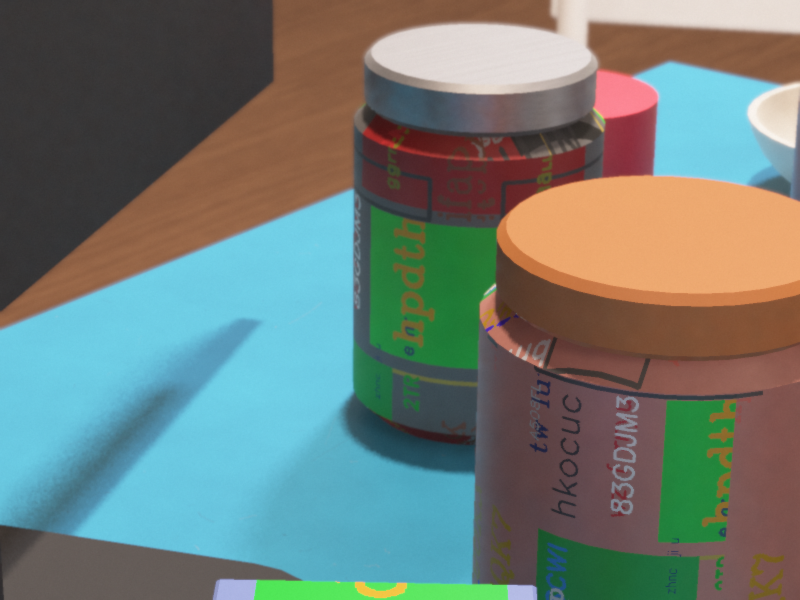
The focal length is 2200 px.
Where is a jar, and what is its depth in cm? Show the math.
Location: (448, 198)
Edge pixels: (474, 444), (481, 24)
Apparent size = √((481 − 474)² + (444 − 24)²) = 420 px
True size ≈ 12.4 cm
Distance from the camera = focal length × true size / apparent size = 2200 × 12.4 / 420 = 65.0 cm
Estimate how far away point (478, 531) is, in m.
0.496
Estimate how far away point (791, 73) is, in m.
3.778
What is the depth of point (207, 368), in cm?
68.6
